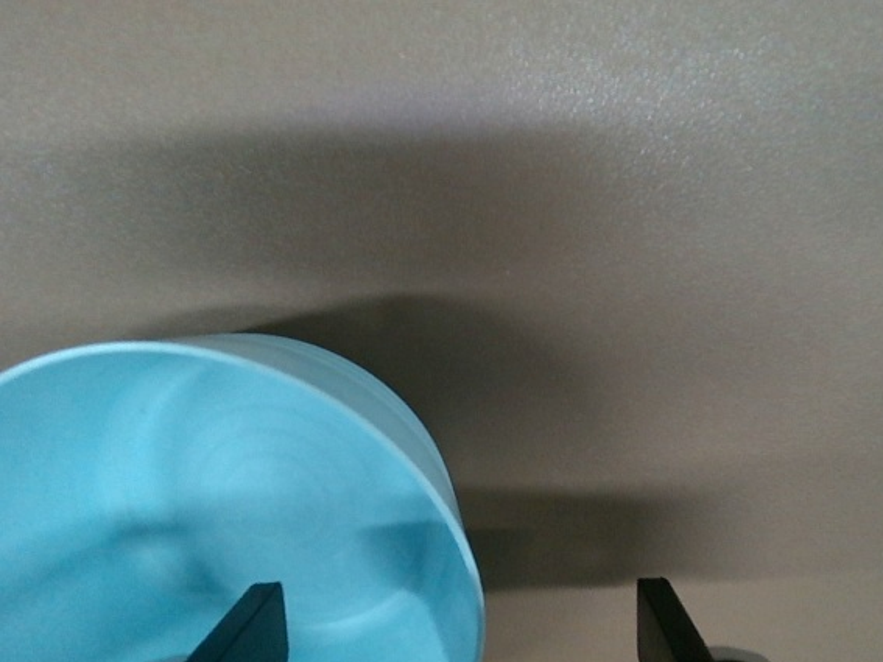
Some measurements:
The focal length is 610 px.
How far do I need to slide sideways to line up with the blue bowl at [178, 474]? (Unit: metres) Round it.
0.08 left
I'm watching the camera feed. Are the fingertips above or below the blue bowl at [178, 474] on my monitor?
below
